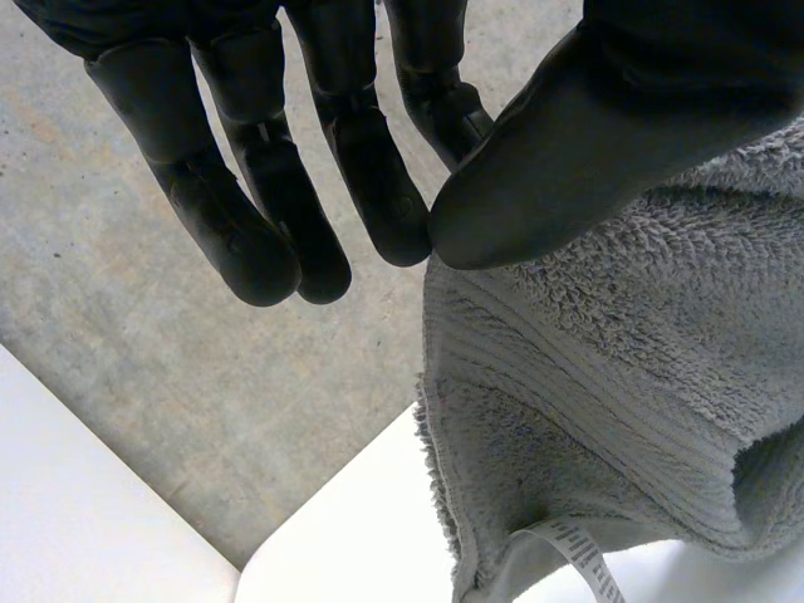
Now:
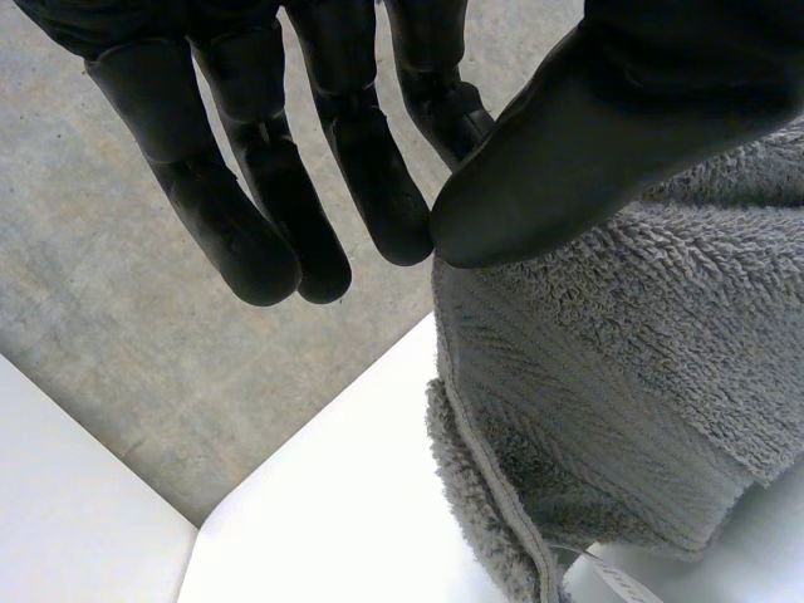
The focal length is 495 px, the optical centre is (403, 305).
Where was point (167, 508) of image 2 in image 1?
[210, 550]
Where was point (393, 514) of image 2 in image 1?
[441, 566]
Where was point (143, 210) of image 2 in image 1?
[191, 259]
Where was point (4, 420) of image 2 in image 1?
[62, 464]
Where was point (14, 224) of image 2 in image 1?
[73, 275]
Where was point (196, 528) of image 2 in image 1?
[239, 570]
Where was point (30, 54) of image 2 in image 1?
[93, 120]
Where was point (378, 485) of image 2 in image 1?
[424, 534]
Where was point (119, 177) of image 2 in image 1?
[169, 229]
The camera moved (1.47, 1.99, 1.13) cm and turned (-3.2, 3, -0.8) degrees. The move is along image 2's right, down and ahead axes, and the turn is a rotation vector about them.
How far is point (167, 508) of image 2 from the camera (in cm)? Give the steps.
Same point in image 1: (210, 550)
Lens distortion: small
With the camera's turn undone = (210, 550) rotated by (3.2, -3, 0.8) degrees = (182, 519)
Parallax in x = 182 − 167 = 15 px
Pixels from centre = 182 − 403 = -221 px
Depth = (focal length × move right − pixels from centre × move ahead) ÷ parallax = (495 × 1.47 − (-221) × 1.13) ÷ 15 = (727.65 − (-249.73)) ÷ 15 = 977.38 ÷ 15 = 65.2 cm
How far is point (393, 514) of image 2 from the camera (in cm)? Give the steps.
Same point in image 1: (441, 566)
Lens distortion: small
With the camera's turn undone = (441, 566) rotated by (3.2, -3, 0.8) degrees = (411, 531)
Parallax in x = 411 − 393 = 18 px
Pixels from centre = 411 − 403 = 8 px
Depth = (focal length × move right − pixels from centre × move ahead) ÷ parallax = (495 × 1.47 − 8 × 1.13) ÷ 18 = (727.65 − 9.04) ÷ 18 = 718.61 ÷ 18 = 39.9 cm
